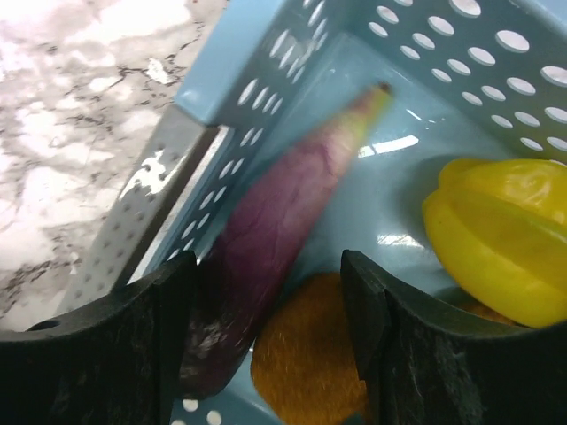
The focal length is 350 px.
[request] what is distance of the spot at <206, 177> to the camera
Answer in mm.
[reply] 115 millimetres
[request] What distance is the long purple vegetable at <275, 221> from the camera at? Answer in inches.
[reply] 5.4 inches
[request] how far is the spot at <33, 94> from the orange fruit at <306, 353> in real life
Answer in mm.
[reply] 179 millimetres
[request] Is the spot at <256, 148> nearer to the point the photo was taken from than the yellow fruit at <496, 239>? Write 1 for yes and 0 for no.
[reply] 0
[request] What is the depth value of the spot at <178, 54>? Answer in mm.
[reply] 160 millimetres
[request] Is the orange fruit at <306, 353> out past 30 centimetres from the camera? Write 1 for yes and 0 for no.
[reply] 0
